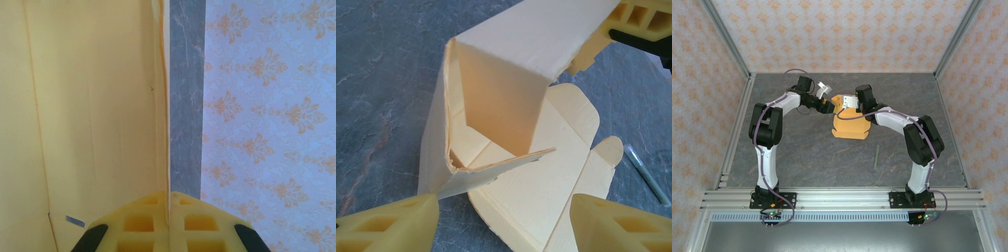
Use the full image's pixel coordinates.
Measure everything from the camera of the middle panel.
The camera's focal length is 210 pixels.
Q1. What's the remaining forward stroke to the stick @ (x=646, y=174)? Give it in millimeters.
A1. 186mm.

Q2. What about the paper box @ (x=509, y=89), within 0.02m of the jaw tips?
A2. No.

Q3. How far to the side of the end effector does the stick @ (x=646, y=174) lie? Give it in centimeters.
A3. Right by 22.1cm.

